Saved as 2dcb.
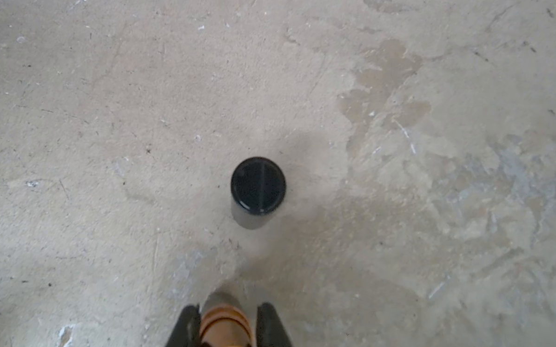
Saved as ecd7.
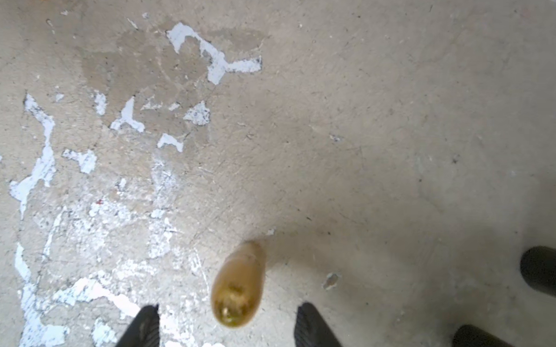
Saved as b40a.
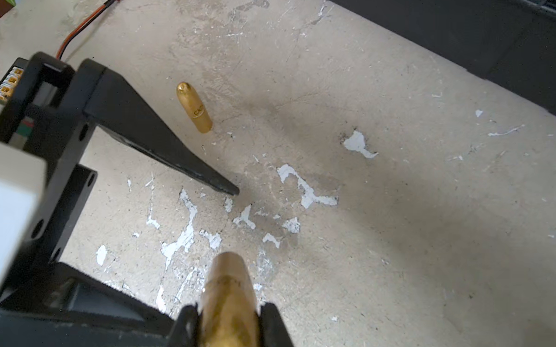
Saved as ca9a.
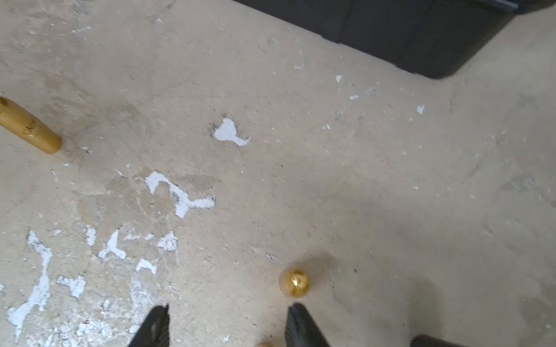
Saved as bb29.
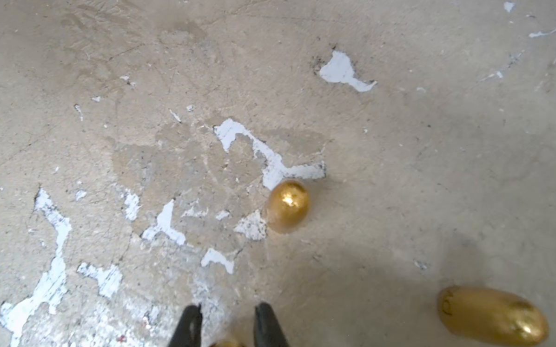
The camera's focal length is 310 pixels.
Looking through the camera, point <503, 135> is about 185 mm away.
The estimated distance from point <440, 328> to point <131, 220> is 149 mm.
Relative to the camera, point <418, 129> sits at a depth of 182 mm.
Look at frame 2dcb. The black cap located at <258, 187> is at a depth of 111 mm.
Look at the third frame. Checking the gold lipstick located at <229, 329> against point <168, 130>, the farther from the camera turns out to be point <168, 130>.
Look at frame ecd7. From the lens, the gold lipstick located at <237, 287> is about 107 mm away.
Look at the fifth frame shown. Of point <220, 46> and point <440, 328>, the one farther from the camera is point <220, 46>.
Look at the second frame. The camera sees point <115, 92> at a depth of 178 mm.
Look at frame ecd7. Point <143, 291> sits 172 mm from the camera.
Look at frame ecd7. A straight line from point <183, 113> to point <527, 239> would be 187 mm long.
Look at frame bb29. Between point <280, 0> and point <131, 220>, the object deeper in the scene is point <280, 0>.
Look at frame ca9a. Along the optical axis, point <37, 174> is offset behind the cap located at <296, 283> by 40 mm.
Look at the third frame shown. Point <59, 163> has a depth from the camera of 109 mm.
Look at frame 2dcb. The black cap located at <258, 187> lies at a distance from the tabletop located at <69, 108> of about 122 mm.
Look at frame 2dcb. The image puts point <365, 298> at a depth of 155 mm.
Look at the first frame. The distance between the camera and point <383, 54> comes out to 190 mm.
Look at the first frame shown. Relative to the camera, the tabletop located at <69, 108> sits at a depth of 154 mm.
